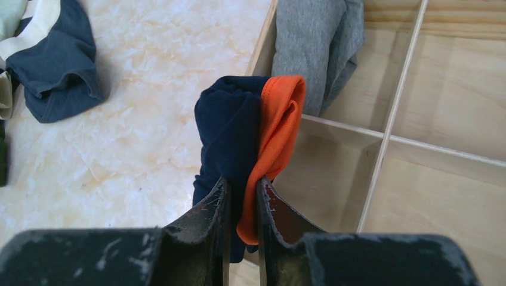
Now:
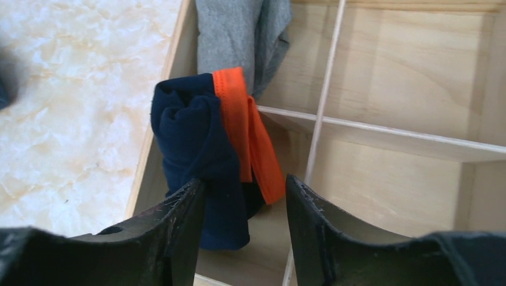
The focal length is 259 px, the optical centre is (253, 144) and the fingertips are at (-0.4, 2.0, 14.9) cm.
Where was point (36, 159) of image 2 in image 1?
[119, 150]
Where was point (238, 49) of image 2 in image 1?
[314, 69]
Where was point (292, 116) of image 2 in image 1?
[355, 131]
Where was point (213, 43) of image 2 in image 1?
[289, 61]
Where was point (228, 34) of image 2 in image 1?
[305, 55]
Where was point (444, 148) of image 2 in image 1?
out of view
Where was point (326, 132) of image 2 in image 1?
[389, 150]
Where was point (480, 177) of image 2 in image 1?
out of view
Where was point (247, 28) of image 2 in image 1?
[323, 51]
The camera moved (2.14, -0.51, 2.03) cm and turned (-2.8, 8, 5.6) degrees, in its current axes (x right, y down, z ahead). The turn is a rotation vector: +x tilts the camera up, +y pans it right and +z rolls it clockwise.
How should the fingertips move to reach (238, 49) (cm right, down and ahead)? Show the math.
Match in image 1: (314, 69)
Lens distortion: small
Corrected for the turn = (314, 69) rotated by (2.8, -8, -5.6) degrees = (269, 53)
Parallax in x = 269 - 238 = 31 px
Pixels from centre = 269 - 253 = 16 px
Depth = (focal length * move right - pixels from centre * move ahead) / parallax = (259 * 2.14 - 16 * 2.03) / 31 = (554.26 - 32.48) / 31 = 521.78 / 31 = 16.8 cm
Right of the camera = (x - centre x) * depth / focal length = (238 - 253) * 16.8 / 259 = -1.0 cm
Down from the camera = (y - centre y) * depth / focal length = (49 - 144) * 16.8 / 259 = -6.2 cm
Offset = (right, down, depth) - fingertips = (-1.0, -6.2, 16.8) - (-0.4, 2.0, 14.9) = (-0.6, -8.2, 1.9) cm
Between the fingers? no
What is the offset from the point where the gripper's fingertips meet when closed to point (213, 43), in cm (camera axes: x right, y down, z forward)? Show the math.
Match in image 1: (289, 61)
Lens distortion: small
Corrected for the turn = (289, 61) rotated by (2.8, -8, -5.6) degrees = (244, 46)
Parallax in x = 244 - 213 = 31 px
Pixels from centre = 244 - 253 = -9 px
Depth = (focal length * move right - pixels from centre * move ahead) / parallax = (259 * 2.14 - (-9) * 2.03) / 31 = (554.26 - (-18.27)) / 31 = 572.53 / 31 = 18.5 cm
Right of the camera = (x - centre x) * depth / focal length = (213 - 253) * 18.5 / 259 = -2.9 cm
Down from the camera = (y - centre y) * depth / focal length = (43 - 144) * 18.5 / 259 = -7.2 cm
Offset = (right, down, depth) - fingertips = (-2.9, -7.2, 18.5) - (-0.4, 2.0, 14.9) = (-2.5, -9.2, 3.6) cm
Between the fingers? no
